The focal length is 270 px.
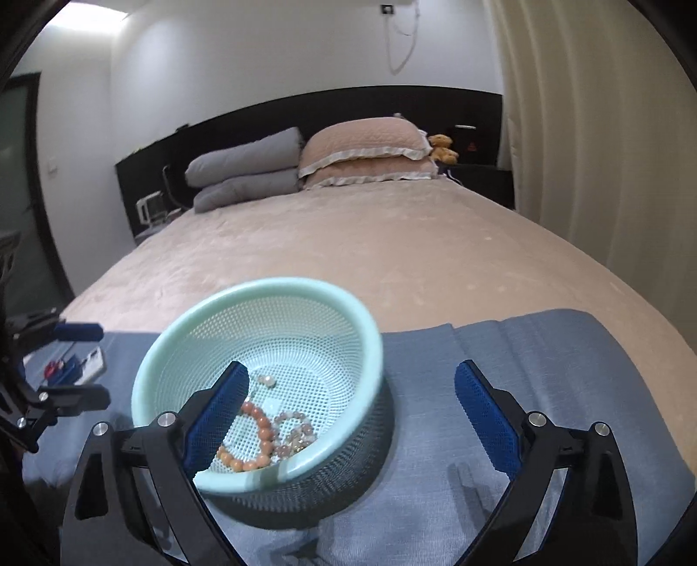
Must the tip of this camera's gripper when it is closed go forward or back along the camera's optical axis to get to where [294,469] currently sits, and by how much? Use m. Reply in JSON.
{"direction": "back", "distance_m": 0.021}

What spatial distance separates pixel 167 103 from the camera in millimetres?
1261

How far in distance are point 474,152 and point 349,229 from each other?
1.405 metres

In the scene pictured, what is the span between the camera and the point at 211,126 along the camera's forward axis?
136.8 centimetres

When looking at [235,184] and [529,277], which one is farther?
[235,184]

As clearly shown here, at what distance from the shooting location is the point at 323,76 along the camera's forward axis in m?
1.286

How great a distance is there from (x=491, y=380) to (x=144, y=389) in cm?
29.9

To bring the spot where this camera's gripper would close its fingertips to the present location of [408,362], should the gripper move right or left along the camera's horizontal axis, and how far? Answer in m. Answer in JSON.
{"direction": "right", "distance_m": 0.058}

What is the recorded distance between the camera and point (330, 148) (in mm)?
1195

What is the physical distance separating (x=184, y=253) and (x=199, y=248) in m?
0.050

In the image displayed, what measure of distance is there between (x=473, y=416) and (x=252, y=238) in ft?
2.185

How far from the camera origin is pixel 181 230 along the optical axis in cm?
97.1

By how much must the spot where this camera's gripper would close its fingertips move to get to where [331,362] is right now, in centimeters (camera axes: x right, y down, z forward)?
(-1.7, 3.4, 12.8)

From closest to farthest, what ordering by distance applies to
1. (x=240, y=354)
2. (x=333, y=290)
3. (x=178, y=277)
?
(x=333, y=290) < (x=240, y=354) < (x=178, y=277)

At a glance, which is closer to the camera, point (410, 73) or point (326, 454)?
point (326, 454)

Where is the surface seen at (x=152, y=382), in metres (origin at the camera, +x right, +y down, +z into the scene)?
(-0.165, 0.078, 0.173)

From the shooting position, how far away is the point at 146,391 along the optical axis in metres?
0.159

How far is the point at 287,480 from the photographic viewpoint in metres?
0.106

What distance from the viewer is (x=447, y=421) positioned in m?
0.189

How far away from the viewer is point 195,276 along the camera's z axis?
49.6 centimetres

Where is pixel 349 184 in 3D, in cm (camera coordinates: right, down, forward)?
(0.9, -52.0, 124.8)

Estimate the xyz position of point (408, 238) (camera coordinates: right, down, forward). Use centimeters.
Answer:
(12.3, -10.5, 52.9)

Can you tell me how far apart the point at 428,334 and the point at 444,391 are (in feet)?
0.244

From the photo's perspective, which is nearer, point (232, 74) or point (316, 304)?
point (316, 304)

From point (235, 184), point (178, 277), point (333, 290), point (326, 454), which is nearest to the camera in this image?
point (326, 454)

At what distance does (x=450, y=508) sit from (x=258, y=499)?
140 millimetres

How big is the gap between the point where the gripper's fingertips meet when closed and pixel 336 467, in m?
0.108
